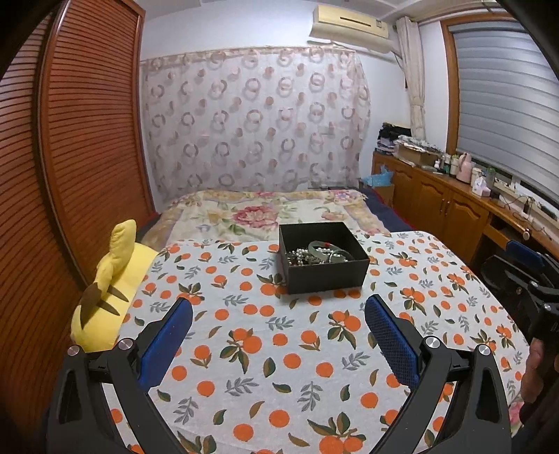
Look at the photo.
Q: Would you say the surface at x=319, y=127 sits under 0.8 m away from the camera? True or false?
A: false
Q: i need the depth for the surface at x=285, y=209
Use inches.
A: Approximately 50 in.
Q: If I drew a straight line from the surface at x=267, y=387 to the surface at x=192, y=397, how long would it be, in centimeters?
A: approx 9 cm
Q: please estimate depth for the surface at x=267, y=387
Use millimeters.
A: Estimated at 198 mm.
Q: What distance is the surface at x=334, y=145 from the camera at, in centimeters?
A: It's about 203 cm away.
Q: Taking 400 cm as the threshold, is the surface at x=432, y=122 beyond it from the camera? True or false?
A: false
